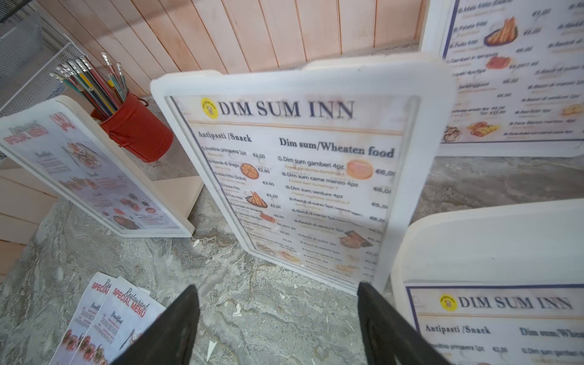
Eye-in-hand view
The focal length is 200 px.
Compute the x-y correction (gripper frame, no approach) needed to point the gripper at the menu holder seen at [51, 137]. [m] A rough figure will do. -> left: 0.25 metres, up: 0.03 metres
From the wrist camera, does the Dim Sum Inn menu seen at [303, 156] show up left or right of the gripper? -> right
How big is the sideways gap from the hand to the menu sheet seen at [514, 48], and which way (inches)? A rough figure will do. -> right: 8 inches
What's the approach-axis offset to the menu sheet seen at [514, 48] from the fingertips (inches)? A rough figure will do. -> approximately 6 inches
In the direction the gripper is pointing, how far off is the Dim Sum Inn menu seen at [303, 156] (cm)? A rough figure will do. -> approximately 5 centimetres
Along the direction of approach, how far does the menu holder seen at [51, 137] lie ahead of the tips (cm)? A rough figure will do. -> approximately 15 centimetres
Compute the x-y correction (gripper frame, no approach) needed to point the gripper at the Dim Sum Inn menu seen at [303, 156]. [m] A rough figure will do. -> right: 0.01 metres, up: 0.04 metres
